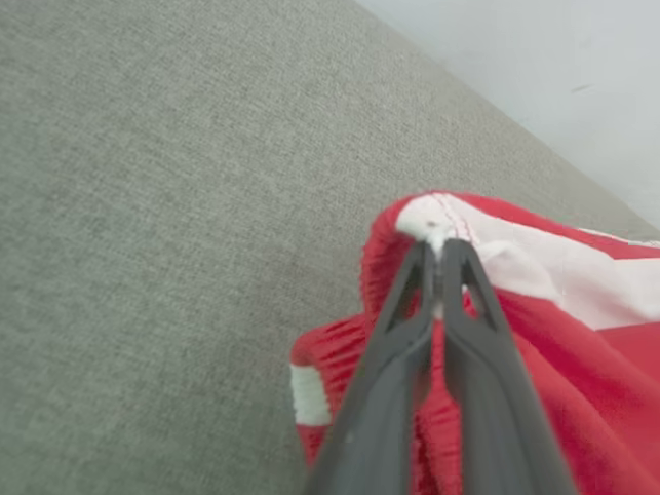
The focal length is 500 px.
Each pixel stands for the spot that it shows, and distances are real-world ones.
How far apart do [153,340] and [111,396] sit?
16 mm

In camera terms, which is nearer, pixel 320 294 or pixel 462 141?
pixel 320 294

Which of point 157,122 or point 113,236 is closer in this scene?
point 113,236

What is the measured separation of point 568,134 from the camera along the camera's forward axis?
48.8 cm

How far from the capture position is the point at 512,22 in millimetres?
422

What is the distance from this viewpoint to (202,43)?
0.650 feet

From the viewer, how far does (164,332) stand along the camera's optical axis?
5.41 inches

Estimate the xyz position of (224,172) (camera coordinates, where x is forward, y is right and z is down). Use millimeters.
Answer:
(172, -33, -25)

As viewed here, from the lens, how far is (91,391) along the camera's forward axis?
4.86 inches

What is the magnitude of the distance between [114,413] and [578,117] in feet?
1.615

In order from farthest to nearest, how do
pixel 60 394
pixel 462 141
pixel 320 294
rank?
1. pixel 462 141
2. pixel 320 294
3. pixel 60 394

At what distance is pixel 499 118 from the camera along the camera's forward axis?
1.091 ft

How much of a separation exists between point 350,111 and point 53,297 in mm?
142

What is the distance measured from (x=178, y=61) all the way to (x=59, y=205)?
0.074 meters

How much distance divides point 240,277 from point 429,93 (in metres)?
0.184

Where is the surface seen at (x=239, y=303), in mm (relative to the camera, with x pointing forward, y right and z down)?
(151, -25, 16)

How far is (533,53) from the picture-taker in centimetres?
43.8

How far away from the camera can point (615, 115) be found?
1.512 feet

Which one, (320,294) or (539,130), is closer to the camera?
(320,294)

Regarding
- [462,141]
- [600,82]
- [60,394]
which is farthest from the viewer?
[600,82]

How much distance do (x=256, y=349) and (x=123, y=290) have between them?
37 mm

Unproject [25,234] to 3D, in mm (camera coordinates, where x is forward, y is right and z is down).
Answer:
(133, -72, -3)

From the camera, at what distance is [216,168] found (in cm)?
17.1
